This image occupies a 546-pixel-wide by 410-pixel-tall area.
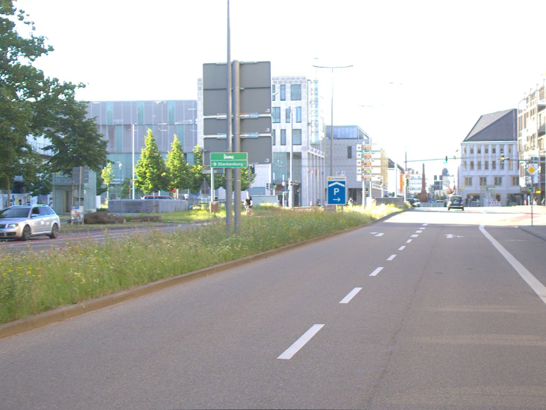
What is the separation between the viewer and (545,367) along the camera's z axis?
425 inches

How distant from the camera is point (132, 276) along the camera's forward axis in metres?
17.2

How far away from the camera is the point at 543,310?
16.3 m

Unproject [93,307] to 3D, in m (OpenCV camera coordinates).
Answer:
(-2.18, 1.24, 14.20)

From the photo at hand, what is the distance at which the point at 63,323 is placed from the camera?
1331cm

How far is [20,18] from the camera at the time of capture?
67.9 metres

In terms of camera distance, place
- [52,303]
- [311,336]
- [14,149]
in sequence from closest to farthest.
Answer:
[311,336] → [52,303] → [14,149]

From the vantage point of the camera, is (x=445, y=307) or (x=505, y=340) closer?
(x=505, y=340)

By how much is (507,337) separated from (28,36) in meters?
57.1

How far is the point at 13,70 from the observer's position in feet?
213

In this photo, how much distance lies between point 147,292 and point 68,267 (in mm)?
1222

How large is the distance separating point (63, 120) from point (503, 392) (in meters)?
60.8

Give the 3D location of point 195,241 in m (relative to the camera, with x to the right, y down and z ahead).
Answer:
(-1.79, 0.83, 27.08)

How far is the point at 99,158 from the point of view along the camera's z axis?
67699 millimetres

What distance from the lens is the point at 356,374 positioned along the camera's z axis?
1003cm

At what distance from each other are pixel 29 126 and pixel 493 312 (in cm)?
4550

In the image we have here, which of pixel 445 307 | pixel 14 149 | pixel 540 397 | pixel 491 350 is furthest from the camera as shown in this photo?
pixel 14 149

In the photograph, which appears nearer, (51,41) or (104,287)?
(104,287)

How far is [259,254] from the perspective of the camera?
2688 centimetres

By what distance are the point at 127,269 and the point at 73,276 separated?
5.41 feet

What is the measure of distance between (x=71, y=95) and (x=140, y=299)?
176 ft

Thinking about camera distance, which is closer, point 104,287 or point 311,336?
point 311,336

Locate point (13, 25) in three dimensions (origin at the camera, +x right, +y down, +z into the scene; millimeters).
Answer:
(-15202, -10419, 68256)
